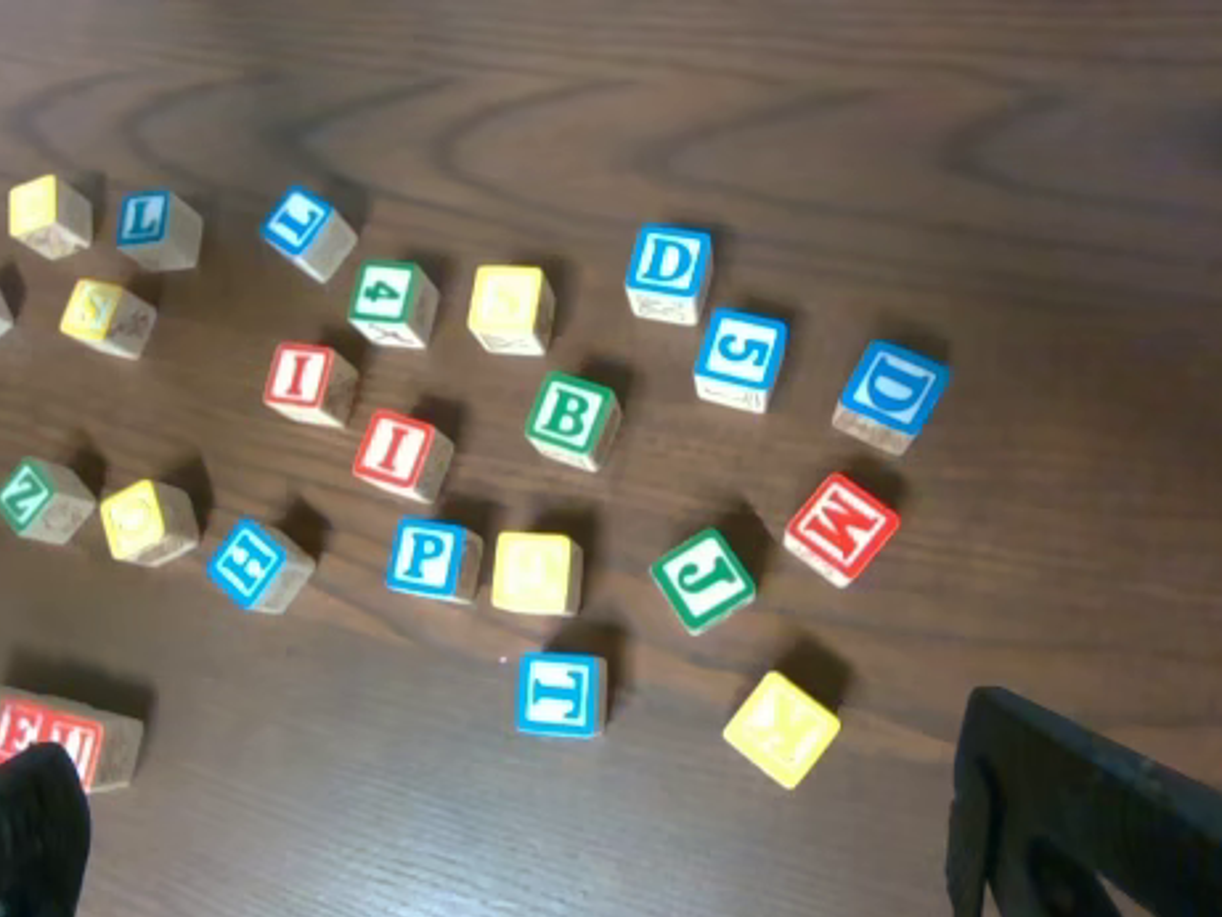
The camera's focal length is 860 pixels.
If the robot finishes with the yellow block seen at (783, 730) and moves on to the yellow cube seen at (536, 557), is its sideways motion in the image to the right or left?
left
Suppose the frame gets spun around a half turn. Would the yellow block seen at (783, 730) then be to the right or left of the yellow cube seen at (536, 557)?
left
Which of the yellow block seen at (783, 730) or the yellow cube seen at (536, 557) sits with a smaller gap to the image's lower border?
the yellow block
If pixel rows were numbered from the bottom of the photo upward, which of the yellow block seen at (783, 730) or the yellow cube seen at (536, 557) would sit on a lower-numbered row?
the yellow block
